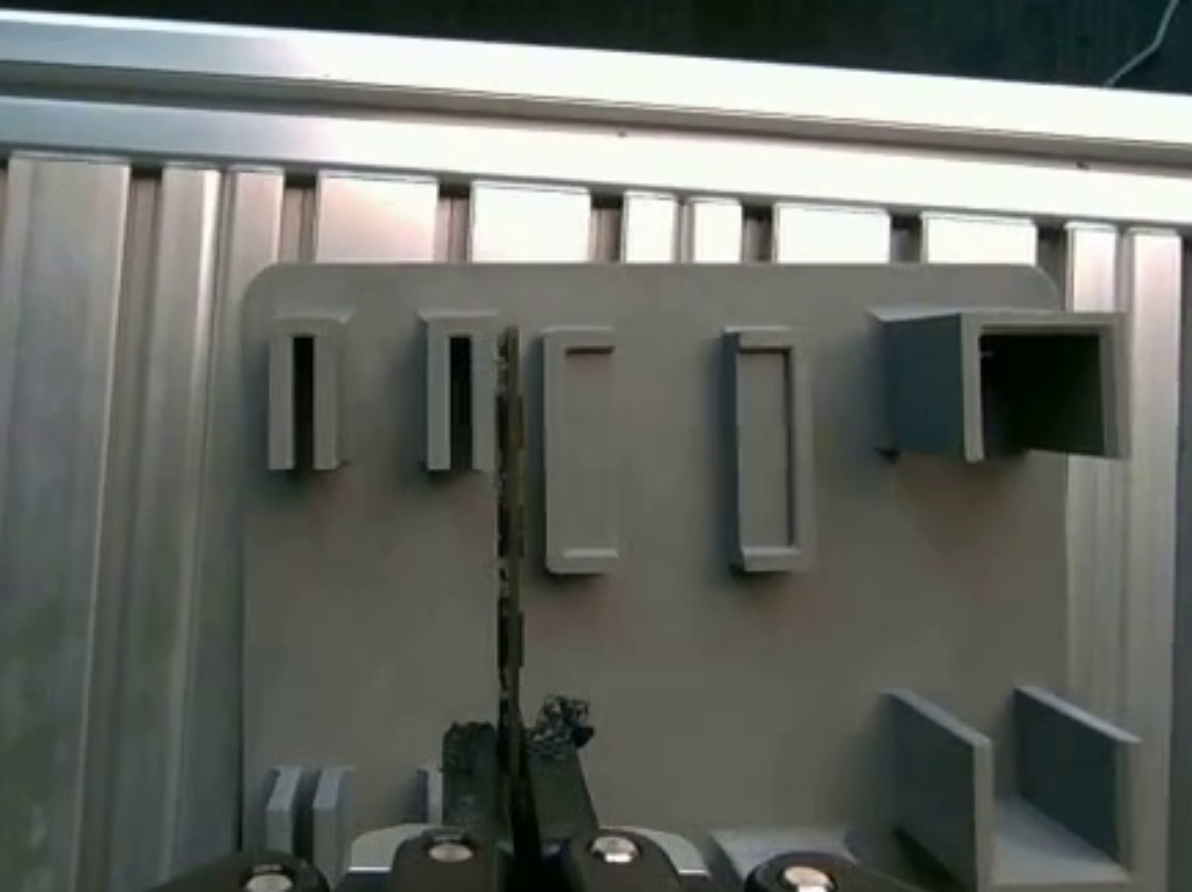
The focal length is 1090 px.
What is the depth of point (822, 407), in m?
0.271
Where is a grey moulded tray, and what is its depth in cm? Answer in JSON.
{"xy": [797, 492], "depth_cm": 25.7}
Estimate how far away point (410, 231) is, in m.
0.275
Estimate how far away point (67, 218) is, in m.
0.273
